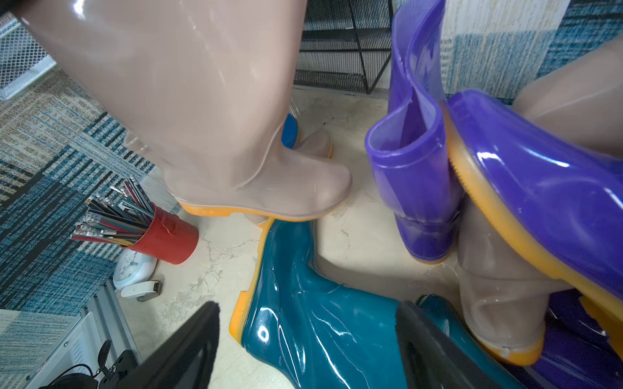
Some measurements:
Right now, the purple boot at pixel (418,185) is 11cm from the gripper tips.
